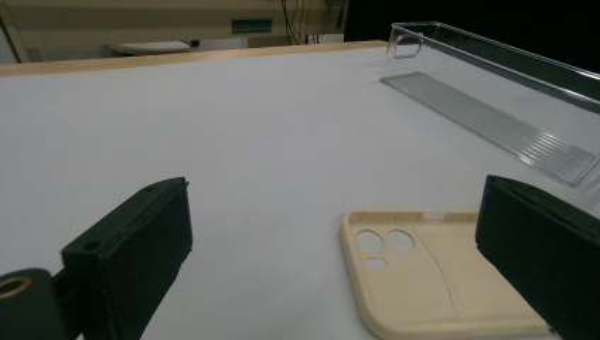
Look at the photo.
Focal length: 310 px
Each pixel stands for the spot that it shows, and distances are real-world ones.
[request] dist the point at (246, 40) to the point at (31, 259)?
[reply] 1656 millimetres
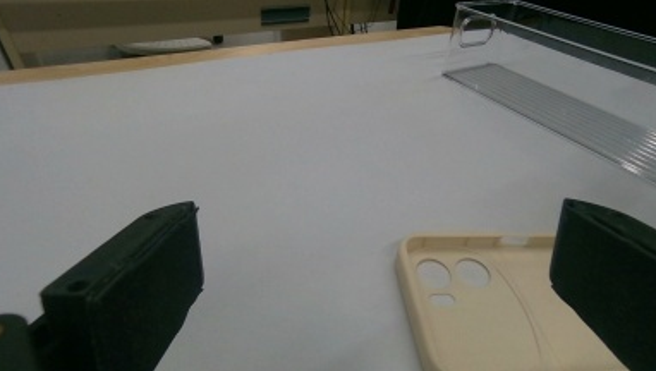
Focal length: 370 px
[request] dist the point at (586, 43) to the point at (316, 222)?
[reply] 334 millimetres
